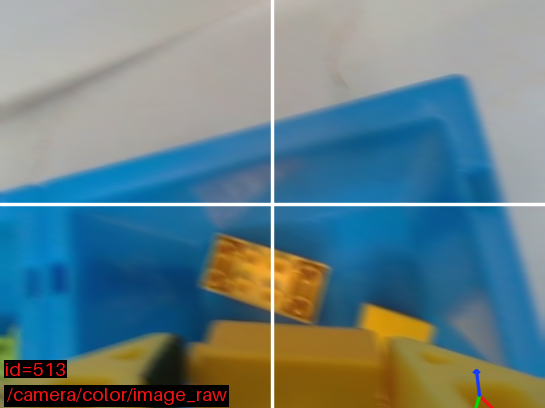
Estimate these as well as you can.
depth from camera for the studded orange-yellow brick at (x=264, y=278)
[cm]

21.0 cm

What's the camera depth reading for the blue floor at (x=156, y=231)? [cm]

19.2 cm

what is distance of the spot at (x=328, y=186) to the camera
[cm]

17.1 cm

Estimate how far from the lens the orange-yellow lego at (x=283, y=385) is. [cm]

8.3 cm

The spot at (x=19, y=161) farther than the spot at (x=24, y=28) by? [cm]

5.8 cm

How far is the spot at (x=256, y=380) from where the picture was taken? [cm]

8.3 cm

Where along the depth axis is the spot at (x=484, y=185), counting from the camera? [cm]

11.6 cm

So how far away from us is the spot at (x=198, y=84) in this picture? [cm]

27.4 cm

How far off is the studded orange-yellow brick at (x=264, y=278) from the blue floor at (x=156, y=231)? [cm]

6.0 cm

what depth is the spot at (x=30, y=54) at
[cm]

25.5 cm

